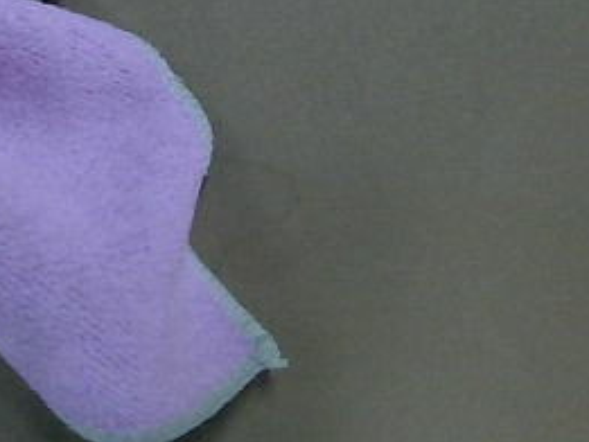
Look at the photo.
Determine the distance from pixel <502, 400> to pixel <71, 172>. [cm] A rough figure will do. ~12 cm
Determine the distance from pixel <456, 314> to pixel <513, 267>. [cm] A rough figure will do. ~2 cm
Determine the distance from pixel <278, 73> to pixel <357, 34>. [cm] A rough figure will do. ~2 cm
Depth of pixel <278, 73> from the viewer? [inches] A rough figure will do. Somewhere near 11 in.
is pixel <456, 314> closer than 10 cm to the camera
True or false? false
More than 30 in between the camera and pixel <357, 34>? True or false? false
